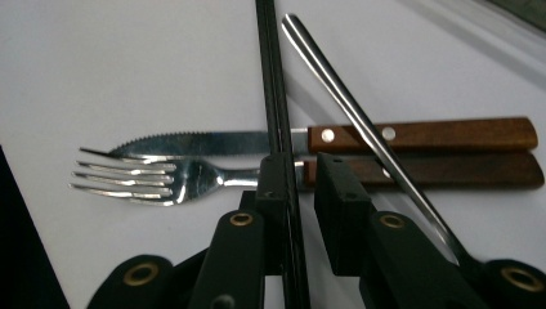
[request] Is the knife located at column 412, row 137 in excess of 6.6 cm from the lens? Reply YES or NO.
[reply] YES
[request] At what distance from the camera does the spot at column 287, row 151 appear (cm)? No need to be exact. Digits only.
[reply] 12
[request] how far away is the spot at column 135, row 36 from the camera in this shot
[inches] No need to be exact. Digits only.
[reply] 7
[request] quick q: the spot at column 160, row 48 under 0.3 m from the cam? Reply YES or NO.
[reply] YES
